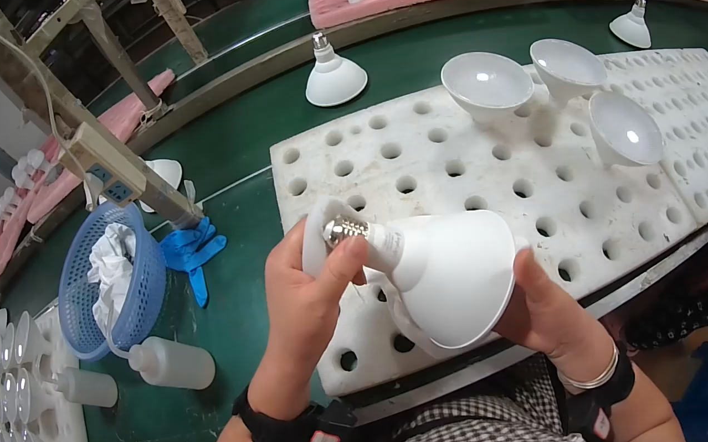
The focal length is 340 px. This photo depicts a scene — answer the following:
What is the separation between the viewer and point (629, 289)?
331 millimetres

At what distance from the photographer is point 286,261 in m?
0.236

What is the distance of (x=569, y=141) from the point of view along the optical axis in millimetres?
406

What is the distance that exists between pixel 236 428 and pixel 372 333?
0.599 feet

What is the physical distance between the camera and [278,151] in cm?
50.8

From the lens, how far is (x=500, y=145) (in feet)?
1.417

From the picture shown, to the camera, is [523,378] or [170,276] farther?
[170,276]

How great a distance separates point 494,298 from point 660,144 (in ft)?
1.126

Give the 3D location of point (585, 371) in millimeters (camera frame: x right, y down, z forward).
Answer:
(194, 126, 218)

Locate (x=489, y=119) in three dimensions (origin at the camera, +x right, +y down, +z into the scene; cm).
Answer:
(18.6, -14.6, 43.6)

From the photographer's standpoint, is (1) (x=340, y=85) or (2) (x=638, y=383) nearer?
(2) (x=638, y=383)

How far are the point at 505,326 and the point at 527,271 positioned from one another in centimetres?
9.6

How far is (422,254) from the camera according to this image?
233 millimetres

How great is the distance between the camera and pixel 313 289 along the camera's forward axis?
0.725ft

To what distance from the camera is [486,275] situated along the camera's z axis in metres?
0.213

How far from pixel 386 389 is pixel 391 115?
0.382 meters

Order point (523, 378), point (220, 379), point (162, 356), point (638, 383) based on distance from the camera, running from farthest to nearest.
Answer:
point (523, 378) > point (220, 379) > point (162, 356) > point (638, 383)

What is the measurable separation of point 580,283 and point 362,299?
0.256m

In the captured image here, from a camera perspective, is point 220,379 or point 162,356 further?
point 220,379

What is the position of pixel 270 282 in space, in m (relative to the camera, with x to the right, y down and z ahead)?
(-0.061, 0.043, 0.239)

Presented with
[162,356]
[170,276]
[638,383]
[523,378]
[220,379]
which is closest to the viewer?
[638,383]

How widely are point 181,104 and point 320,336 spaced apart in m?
0.641

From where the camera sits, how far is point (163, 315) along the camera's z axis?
1.599 feet
